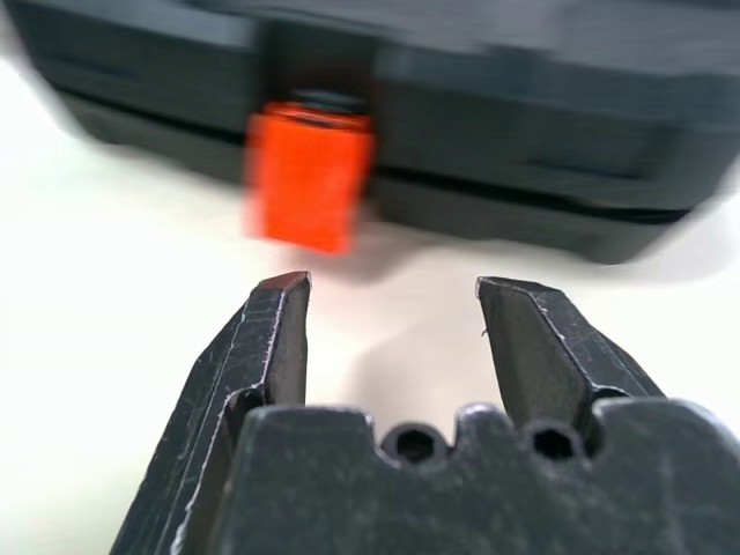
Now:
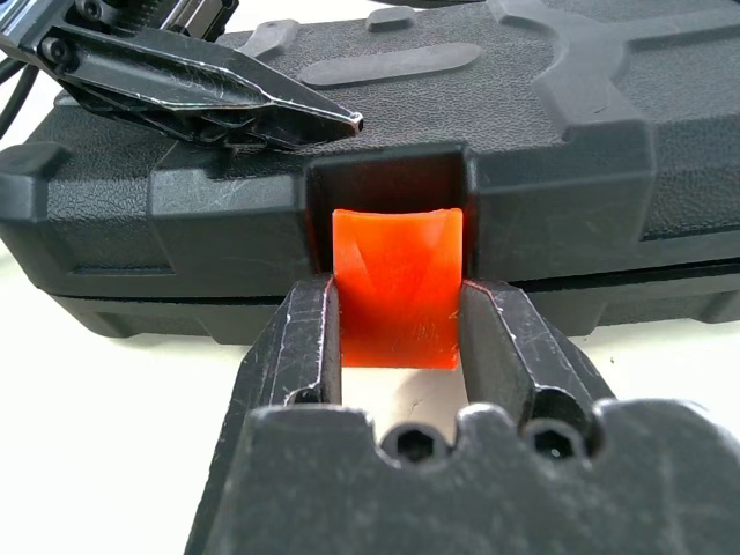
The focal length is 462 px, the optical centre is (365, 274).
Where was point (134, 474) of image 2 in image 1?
[93, 249]
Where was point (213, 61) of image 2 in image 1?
out of view
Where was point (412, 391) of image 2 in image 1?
hidden
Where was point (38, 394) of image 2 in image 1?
[27, 171]
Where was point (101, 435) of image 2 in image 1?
[73, 214]
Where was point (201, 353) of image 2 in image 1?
[170, 171]
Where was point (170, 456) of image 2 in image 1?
[124, 243]
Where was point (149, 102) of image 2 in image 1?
out of view
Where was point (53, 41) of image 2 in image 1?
out of view
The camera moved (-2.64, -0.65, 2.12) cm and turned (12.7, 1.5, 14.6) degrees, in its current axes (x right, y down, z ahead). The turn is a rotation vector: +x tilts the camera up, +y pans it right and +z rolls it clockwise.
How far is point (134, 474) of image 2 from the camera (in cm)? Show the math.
Same point in image 1: (93, 249)
Lens distortion: small
Without the rotation = (93, 249) rotated by (-12.7, -1.5, -14.6) degrees = (84, 426)
Disparity in x = 84 - 134 = -50 px
Pixels from centre = 84 - 365 = -281 px
Depth = (focal length * move right - pixels from centre * move ahead) / disparity = (462 * (-2.64) - (-281) * 2.12) / (-50) = (-1219.68 - (-595.72)) / (-50) = -623.96 / (-50) = 12.5 cm
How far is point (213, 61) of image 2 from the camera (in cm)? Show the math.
Same point in image 1: out of view, so can't triangulate
Depth by eye: about 9.9 cm
